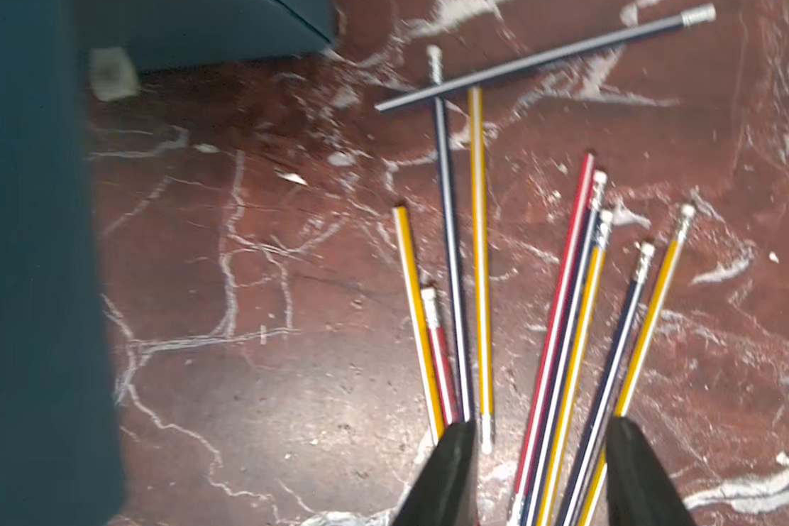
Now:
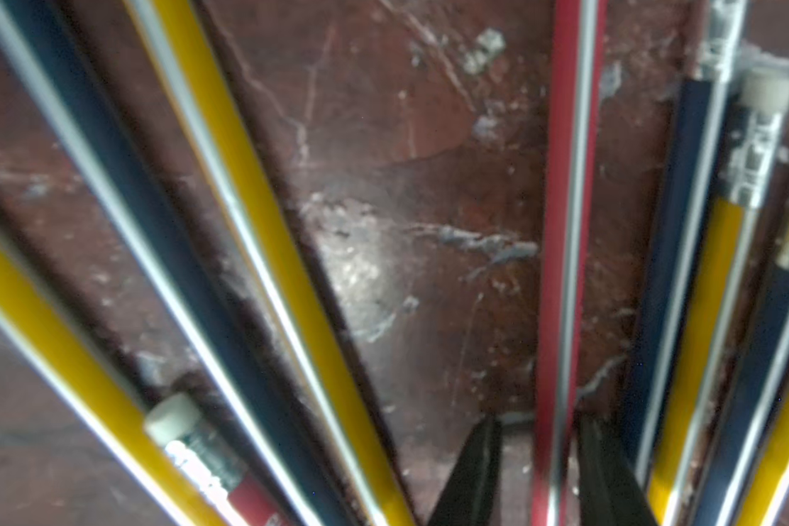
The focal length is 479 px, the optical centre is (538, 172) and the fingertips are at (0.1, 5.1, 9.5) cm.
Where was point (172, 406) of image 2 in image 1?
[430, 288]
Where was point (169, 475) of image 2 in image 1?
[420, 314]
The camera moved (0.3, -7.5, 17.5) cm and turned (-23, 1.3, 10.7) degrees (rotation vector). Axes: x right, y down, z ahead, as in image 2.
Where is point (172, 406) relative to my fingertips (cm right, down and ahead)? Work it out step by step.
In image 1: (430, 288)
Lens distortion: small
With the camera's turn undone = (430, 288) rotated by (23, -1.3, -10.7) degrees = (426, 113)
Shift in y = 113 - 406 = -293 px
Pixels from centre = 113 - 172 = -59 px
Depth = (focal length * move down - pixels from centre * move ahead) / shift = (479 * (-7.5) - (-59) * 17.5) / (-293) = (-3592.5 - (-1032.5)) / (-293) = -2560 / (-293) = 8.7 cm
Right of the camera ~ -6.7 cm
Down from the camera ~ 4.0 cm
From the fingertips = (right, down, depth) - fingertips = (-6.7, 4.0, 8.7) - (0.1, 5.1, 9.5) = (-6.8, -1.1, -0.8) cm
Would closing now pinch that exact spot? no
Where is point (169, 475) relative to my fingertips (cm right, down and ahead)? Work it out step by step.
In image 1: (420, 314)
Lens distortion: small
With the camera's turn undone = (420, 314) rotated by (23, -1.3, -10.7) degrees = (423, 138)
Shift in y = 138 - 475 = -337 px
Pixels from centre = 138 - 172 = -34 px
Depth = (focal length * move down - pixels from centre * move ahead) / shift = (479 * (-7.5) - (-34) * 17.5) / (-337) = (-3592.5 - (-595)) / (-337) = -2997.5 / (-337) = 8.9 cm
Right of the camera ~ -6.9 cm
Down from the camera ~ 5.3 cm
From the fingertips = (right, down, depth) - fingertips = (-6.9, 5.3, 8.9) - (0.1, 5.1, 9.5) = (-7.0, 0.2, -0.6) cm
Would closing now pinch that exact spot? no
